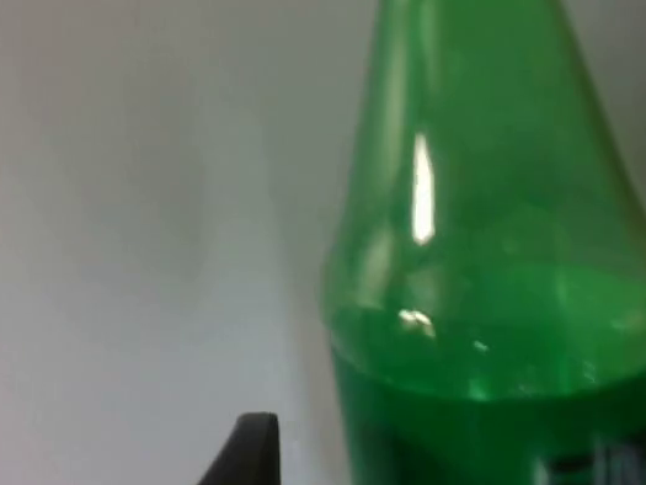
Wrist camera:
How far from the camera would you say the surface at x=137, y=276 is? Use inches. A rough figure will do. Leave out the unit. 6
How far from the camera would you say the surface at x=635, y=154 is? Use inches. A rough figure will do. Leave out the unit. 7
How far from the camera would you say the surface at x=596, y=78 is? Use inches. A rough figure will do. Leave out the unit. 7
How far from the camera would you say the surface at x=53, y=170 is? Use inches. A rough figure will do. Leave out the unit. 6
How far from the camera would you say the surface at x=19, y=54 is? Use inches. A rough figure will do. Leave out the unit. 6
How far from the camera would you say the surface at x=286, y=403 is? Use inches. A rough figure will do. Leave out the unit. 7
